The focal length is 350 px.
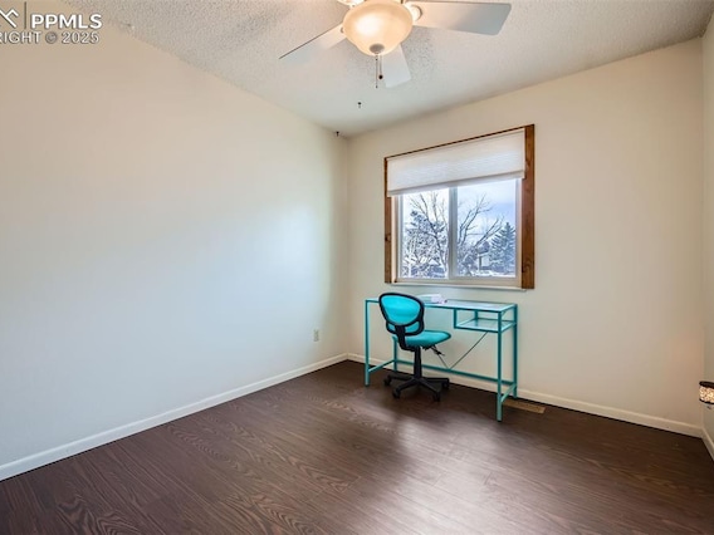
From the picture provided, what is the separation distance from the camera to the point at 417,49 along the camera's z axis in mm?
2386

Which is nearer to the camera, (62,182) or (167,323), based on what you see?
(62,182)

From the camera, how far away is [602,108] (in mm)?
2619

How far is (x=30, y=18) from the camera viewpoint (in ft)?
6.21

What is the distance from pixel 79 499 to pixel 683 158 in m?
4.04

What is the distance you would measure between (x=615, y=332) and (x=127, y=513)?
3196mm

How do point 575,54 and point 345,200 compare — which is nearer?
point 575,54

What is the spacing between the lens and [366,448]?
2171 millimetres

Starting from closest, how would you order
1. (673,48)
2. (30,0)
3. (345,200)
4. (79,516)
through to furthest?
(79,516), (30,0), (673,48), (345,200)

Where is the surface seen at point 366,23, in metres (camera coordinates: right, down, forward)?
(0.04, -1.06, 1.51)

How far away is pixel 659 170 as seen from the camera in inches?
95.6

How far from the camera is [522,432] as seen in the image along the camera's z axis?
240 cm

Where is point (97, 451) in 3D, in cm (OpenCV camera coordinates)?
(-160, 113, 209)

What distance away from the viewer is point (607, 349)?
2634mm

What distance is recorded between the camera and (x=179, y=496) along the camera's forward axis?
171cm

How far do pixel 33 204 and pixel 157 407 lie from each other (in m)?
1.52

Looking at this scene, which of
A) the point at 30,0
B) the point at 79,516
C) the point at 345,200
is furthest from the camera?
the point at 345,200

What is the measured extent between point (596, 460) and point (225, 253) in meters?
2.89

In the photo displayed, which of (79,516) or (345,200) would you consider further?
(345,200)

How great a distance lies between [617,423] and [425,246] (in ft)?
6.79

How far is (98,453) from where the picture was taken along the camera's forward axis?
2064mm

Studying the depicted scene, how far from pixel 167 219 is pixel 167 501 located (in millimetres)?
1768

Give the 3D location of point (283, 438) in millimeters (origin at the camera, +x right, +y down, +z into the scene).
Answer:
(-489, 1130, 2279)
